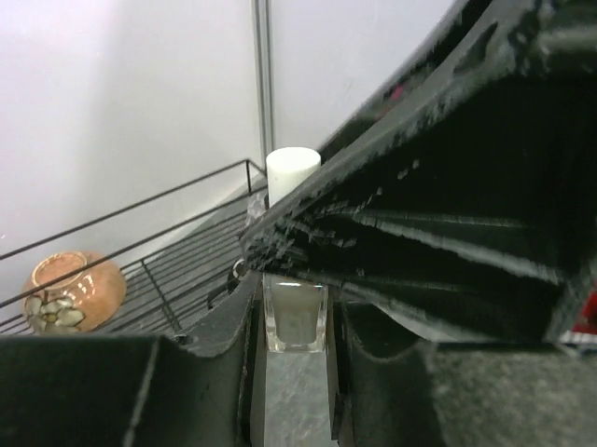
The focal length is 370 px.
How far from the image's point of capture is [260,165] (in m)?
0.984

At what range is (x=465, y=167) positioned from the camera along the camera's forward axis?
2.71 inches

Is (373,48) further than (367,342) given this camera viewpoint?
Yes

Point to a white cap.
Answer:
[292, 173]

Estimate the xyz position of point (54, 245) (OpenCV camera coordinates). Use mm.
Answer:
(-415, 34, 602)

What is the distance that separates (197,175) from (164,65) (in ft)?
0.813

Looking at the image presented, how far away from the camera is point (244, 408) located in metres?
0.078

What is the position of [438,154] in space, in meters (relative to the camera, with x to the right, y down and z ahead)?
(0.026, -0.013, 0.069)

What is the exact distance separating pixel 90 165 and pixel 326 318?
61.3cm

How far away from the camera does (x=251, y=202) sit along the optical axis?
0.587m

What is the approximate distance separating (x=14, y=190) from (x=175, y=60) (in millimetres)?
334

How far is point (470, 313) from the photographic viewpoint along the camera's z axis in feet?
0.273

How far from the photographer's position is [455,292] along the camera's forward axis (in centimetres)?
8.4

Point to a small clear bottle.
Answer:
[297,318]

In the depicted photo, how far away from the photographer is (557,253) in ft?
0.236

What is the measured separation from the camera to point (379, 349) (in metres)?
0.070

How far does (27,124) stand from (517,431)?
25.07 inches

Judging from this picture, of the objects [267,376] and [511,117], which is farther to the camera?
[267,376]

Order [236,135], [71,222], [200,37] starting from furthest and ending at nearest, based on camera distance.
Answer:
[236,135]
[200,37]
[71,222]
